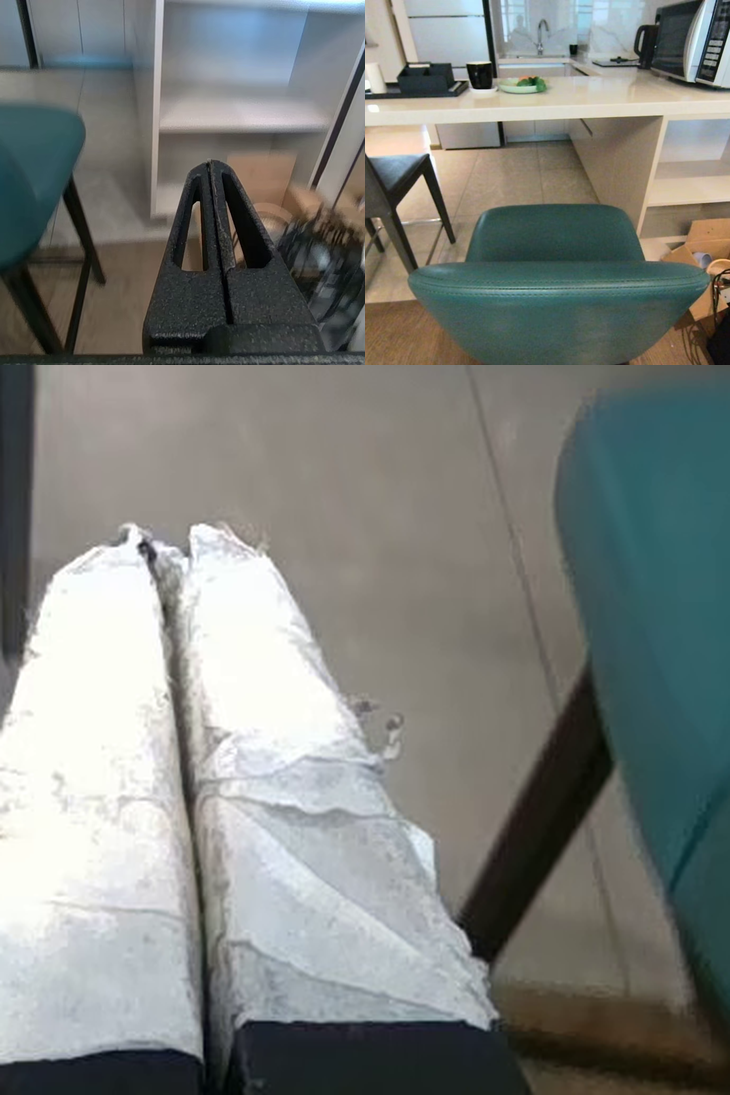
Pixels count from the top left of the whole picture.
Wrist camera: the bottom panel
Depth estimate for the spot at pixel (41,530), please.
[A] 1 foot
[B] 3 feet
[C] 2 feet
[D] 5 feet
D
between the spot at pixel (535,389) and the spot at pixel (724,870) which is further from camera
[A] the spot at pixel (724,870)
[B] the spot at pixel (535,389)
B
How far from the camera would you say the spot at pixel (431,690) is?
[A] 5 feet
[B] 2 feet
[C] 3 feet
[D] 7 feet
A
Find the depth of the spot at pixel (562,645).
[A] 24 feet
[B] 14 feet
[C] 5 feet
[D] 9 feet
C
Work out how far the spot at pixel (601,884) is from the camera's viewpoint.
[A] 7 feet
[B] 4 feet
B
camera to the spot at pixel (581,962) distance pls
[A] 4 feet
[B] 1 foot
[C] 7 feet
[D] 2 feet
A
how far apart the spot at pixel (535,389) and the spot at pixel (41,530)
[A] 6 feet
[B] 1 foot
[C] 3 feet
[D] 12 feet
C
